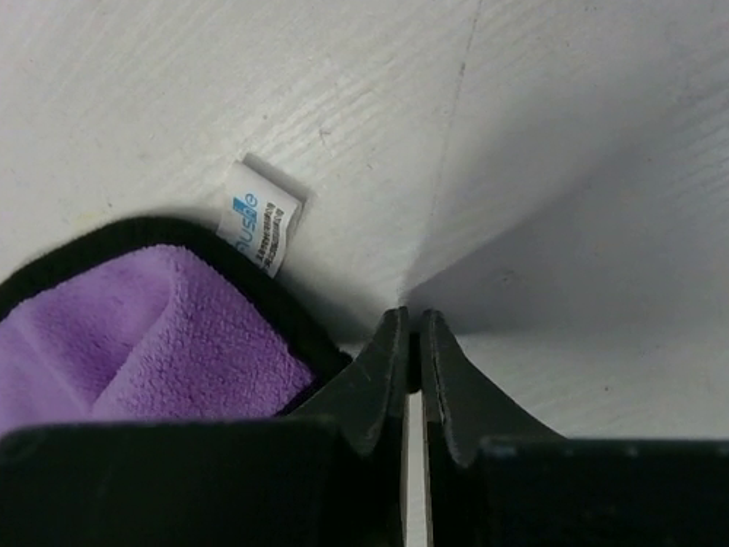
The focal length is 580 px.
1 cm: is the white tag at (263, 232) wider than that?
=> yes
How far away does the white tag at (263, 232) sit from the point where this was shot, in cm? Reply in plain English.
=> I'd say 15.2 cm.
